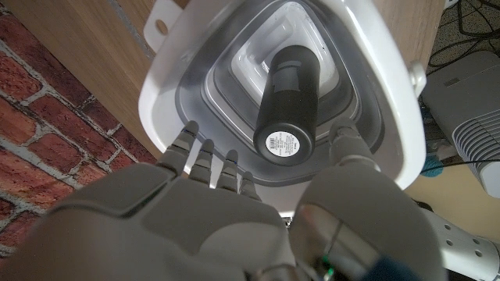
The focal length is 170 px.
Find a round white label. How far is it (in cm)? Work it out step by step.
Position in the image: (282, 141)
Edge pixels: (266, 144), (299, 144)
Apparent span = 299 - 266 = 33 px
Physical span ≈ 3.7 cm
Depth = focal length × physical span / apparent span = 170 × 3.7 / 33 = 19.1 cm
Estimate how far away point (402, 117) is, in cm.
11.6
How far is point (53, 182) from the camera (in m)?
0.400
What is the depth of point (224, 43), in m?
0.205
